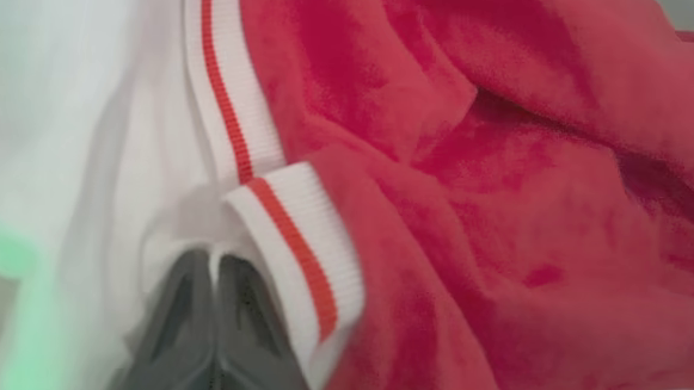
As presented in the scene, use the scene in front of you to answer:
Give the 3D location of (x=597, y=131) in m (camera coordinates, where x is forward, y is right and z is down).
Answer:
(0.180, 0.069, -0.018)

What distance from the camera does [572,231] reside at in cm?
17.0

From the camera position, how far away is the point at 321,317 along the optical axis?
3.65 inches

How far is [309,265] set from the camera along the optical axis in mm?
94

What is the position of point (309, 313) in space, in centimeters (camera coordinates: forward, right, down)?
(9.2, -0.6, 1.8)

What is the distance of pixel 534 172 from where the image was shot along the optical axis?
0.17 m

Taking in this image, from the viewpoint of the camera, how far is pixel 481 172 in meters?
0.16

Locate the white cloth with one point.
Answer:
[24, 117]

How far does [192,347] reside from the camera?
0.07m

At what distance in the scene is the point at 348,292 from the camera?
9.6 centimetres

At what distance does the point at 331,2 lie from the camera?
4.95 inches
